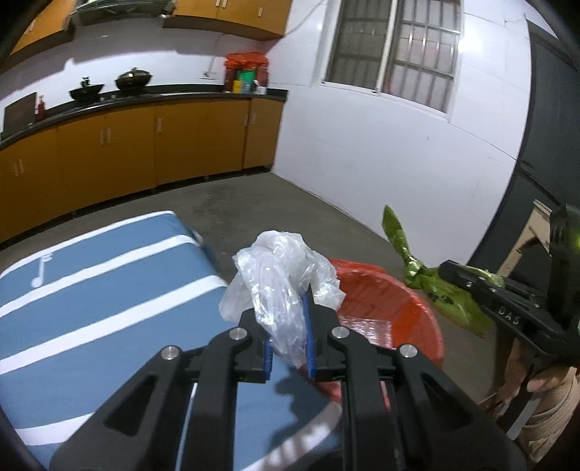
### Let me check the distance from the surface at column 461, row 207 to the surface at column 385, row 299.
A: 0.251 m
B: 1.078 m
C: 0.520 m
B

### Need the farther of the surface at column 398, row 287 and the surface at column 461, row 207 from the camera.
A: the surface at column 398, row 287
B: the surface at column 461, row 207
B

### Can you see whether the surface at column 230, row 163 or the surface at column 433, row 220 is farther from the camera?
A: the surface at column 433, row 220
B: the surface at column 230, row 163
B

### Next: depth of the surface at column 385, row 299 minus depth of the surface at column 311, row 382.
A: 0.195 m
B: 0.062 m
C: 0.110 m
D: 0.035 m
A

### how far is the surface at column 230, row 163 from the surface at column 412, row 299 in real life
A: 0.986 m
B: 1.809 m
B

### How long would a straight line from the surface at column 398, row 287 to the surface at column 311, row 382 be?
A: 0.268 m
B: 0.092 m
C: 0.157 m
A

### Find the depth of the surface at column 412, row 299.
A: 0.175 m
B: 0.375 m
B

